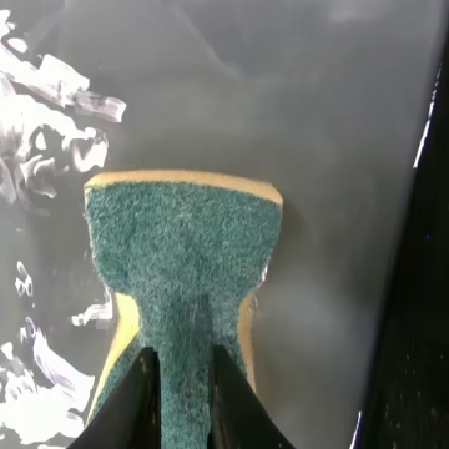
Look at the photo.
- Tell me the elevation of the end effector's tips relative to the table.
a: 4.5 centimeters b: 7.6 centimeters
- a
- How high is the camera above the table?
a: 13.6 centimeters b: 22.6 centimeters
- a
